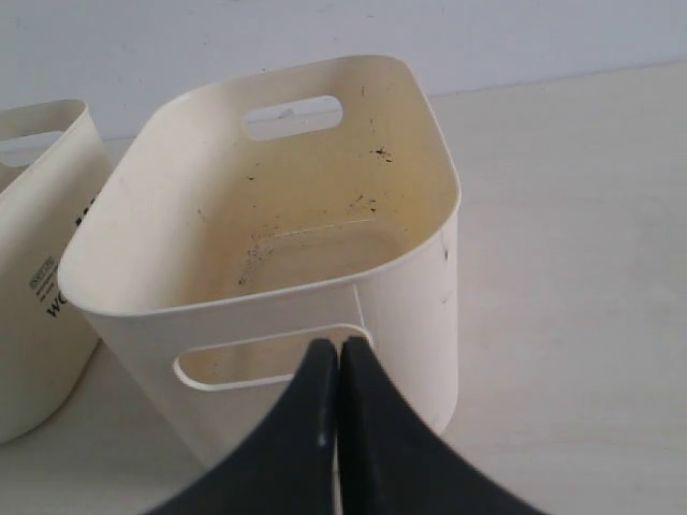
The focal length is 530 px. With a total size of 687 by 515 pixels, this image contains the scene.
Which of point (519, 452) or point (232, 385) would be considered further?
point (519, 452)

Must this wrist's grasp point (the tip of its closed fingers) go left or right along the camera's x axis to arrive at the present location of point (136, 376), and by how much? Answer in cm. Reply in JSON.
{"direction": "left", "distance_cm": 8.3}

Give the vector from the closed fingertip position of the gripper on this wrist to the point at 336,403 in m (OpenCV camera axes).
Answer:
(0.000, -0.003, -0.028)

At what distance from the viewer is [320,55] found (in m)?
0.62

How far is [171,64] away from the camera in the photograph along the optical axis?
647mm

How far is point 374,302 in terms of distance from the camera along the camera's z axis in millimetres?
186

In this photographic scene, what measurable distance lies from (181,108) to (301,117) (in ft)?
0.93

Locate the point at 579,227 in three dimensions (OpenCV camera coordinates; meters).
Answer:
(0.175, -0.006, 0.393)

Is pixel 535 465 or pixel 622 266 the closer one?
pixel 535 465

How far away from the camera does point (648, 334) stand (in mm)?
306

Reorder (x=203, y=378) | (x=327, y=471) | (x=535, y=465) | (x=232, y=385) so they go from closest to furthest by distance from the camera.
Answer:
(x=327, y=471)
(x=232, y=385)
(x=535, y=465)
(x=203, y=378)

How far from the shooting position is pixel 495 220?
0.42 metres

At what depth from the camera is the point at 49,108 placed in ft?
1.45

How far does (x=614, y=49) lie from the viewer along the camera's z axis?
0.58 metres

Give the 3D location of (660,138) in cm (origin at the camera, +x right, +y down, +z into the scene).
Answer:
(27.9, -8.4, 46.7)

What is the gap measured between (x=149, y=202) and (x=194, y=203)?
0.08 meters

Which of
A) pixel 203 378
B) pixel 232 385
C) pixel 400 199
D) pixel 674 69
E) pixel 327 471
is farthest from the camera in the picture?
pixel 674 69

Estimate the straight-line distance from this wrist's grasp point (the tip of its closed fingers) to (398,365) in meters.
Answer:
0.10

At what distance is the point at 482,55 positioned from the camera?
1.960ft

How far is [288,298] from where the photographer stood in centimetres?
18.1

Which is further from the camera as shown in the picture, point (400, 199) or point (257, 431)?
point (400, 199)

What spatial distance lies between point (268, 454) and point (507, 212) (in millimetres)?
383

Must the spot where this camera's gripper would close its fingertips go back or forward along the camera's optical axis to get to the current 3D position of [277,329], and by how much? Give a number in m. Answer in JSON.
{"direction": "forward", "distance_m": 0.071}

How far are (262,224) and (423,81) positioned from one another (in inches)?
11.64

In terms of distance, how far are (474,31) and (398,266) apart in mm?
483

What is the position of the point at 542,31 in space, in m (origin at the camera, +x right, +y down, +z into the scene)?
(0.216, -0.220, 0.575)

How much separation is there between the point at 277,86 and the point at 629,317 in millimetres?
275
